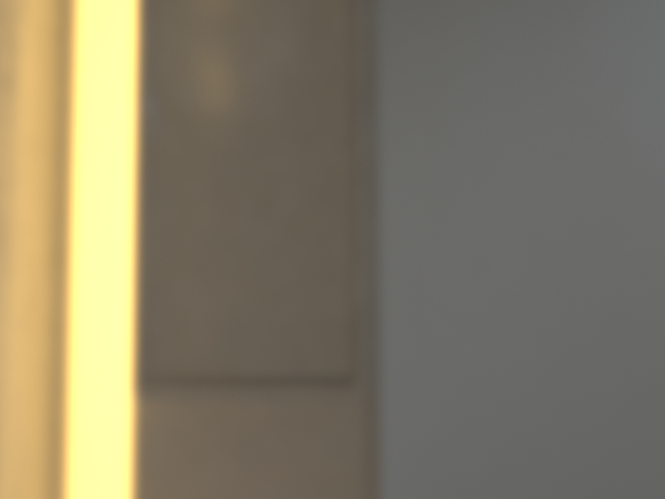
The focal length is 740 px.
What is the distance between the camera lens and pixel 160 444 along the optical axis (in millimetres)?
244

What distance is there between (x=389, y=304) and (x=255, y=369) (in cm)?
5

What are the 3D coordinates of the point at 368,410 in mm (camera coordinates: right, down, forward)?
(11, 53, 246)

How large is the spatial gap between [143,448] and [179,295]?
51mm

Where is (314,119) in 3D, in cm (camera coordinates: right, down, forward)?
(-1, -4, 25)

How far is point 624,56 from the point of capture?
251 millimetres

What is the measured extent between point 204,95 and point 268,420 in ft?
0.36

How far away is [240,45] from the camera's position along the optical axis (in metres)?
0.24

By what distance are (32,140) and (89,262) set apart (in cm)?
5

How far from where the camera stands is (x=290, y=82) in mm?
245

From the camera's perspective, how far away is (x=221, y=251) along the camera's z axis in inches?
9.6

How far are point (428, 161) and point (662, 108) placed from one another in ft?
0.27

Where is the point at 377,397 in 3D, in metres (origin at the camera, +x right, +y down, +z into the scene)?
(0.01, 0.05, 0.25)

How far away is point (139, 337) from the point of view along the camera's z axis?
243 mm

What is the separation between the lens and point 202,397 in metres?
0.24

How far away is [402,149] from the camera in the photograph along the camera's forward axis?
0.81 ft

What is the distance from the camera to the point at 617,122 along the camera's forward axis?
9.8 inches

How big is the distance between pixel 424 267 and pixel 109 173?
109mm
